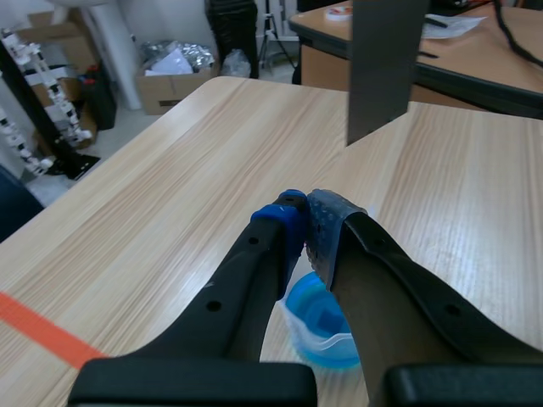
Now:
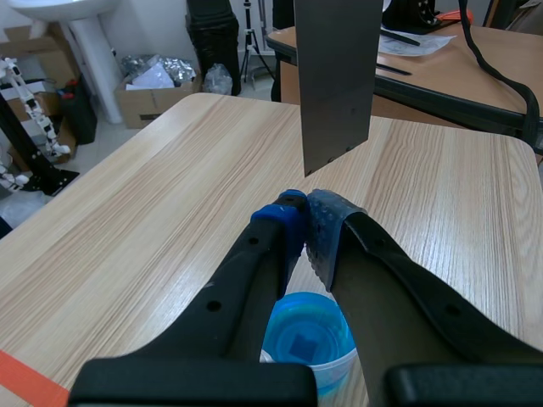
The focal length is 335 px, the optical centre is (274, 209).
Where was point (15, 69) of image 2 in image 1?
[39, 54]
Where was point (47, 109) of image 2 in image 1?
[70, 95]
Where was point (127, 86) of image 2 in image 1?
[146, 72]
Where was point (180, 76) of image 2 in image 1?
[198, 62]
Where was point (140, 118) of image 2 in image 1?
[159, 104]
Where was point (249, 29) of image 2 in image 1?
[267, 13]
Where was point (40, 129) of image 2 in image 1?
[63, 114]
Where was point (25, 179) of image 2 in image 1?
[50, 163]
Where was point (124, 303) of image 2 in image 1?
[155, 276]
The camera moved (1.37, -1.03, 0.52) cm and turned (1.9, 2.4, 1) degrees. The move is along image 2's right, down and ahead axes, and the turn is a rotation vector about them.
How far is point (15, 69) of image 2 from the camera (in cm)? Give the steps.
In image 1: (39, 54)
Lens distortion: small
Without the rotation = (39, 54) rotated by (-1.9, -2.4, -1) degrees = (18, 67)
Parallax in x = 18 - 15 = 3 px, too small to triangulate
Depth: about 151.4 cm
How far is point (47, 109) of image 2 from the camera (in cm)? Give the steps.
In image 1: (70, 95)
Lens distortion: small
Without the rotation = (70, 95) rotated by (-1.9, -2.4, -1) degrees = (51, 108)
Parallax in x = 51 - 47 = 4 px, too small to triangulate
Depth: about 188.1 cm
